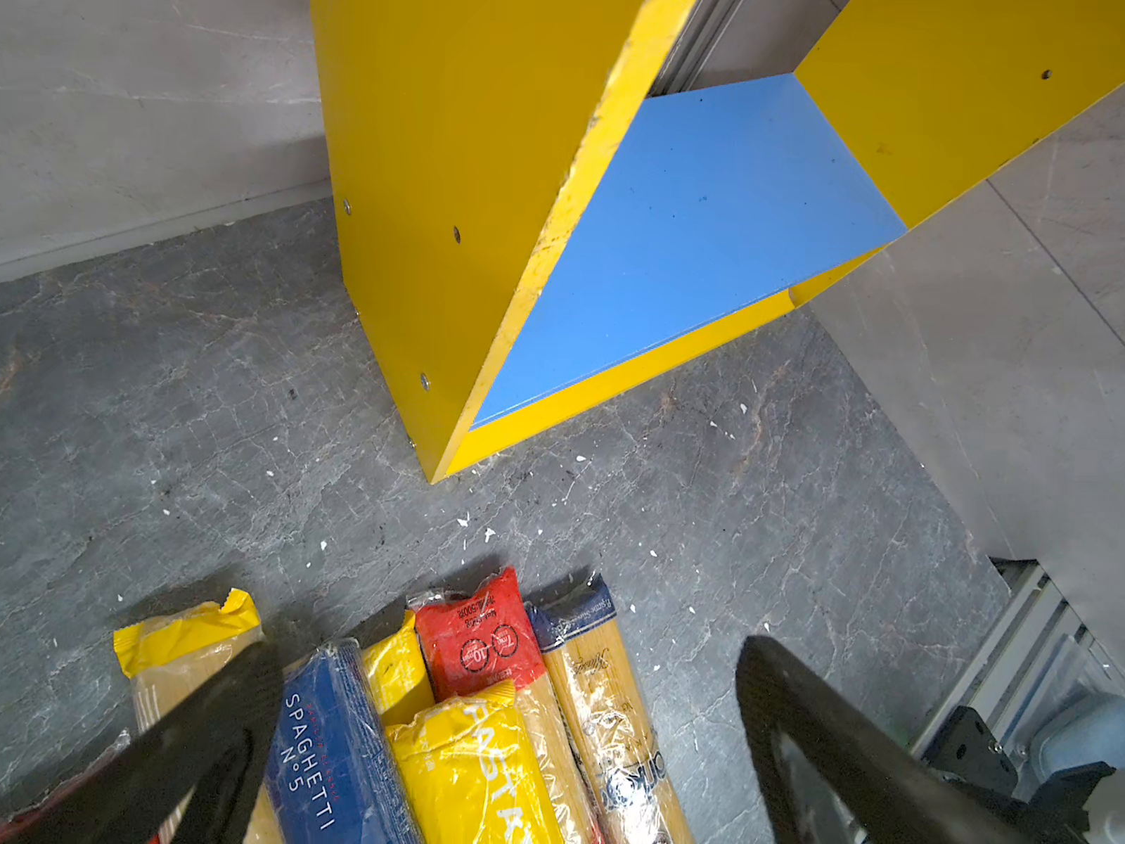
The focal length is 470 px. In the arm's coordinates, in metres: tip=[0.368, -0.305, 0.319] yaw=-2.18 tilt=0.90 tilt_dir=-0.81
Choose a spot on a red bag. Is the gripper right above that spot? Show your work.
Red bag: at (477, 637)
Spot straight below the gripper: (414, 634)
Gap right in the image ≈ 0.046 m
Gap up in the image ≈ -0.002 m
Image right, in the arm's axes = (cos(yaw), sin(yaw)) = (cos(-2.18), sin(-2.18)) = (-0.572, -0.820)
Image up, in the arm's axes = (-sin(yaw), cos(yaw)) = (0.820, -0.572)
Move = gap right × image right + gap up × image up = 0.046 × (-0.572, -0.820) + (-0.002) × (0.820, -0.572) = (-0.028, -0.037) m
Target = tip + move = (0.368, -0.305) + (-0.028, -0.037) = (0.340, -0.342) m
Length of the move = √((-0.028)² + (-0.037)²) = 0.046 m
Lined up (within 0.02 m)? 0.046 ≥ 0.02, so no
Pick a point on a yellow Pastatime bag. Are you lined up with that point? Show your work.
Yellow Pastatime bag: at (463, 748)
Spot straight below the gripper: (414, 634)
Gap right in the image ≈ 0.034 m
Gap up in the image ≈ -0.063 m
Image right, in the arm's axes = (cos(yaw), sin(yaw)) = (cos(-2.18), sin(-2.18)) = (-0.572, -0.820)
Image up, in the arm's axes = (-sin(yaw), cos(yaw)) = (0.820, -0.572)
Move = gap right × image right + gap up × image up = 0.034 × (-0.572, -0.820) + (-0.063) × (0.820, -0.572) = (-0.071, 0.008) m
Target = tip + move = (0.368, -0.305) + (-0.071, 0.008) = (0.297, -0.297) m
Length of the move = √((-0.071)² + 0.008²) = 0.071 m
Lined up (within 0.02 m)? 0.071 ≥ 0.02, so no
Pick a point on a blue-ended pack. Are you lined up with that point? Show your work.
Blue-ended pack: at (332, 778)
Spot straight below the gripper: (414, 634)
Gap right in the image ≈ -0.044 m
Gap up in the image ≈ -0.070 m
Image right, in the arm's axes = (cos(yaw), sin(yaw)) = (cos(-2.18), sin(-2.18)) = (-0.572, -0.820)
Image up, in the arm's axes = (-sin(yaw), cos(yaw)) = (0.820, -0.572)
Move = gap right × image right + gap up × image up = -0.044 × (-0.572, -0.820) + (-0.070) × (0.820, -0.572) = (-0.032, 0.076) m
Target = tip + move = (0.368, -0.305) + (-0.032, 0.076) = (0.336, -0.229) m
Length of the move = √((-0.032)² + 0.076²) = 0.082 m
Lined up (within 0.02 m)? 0.082 ≥ 0.02, so no
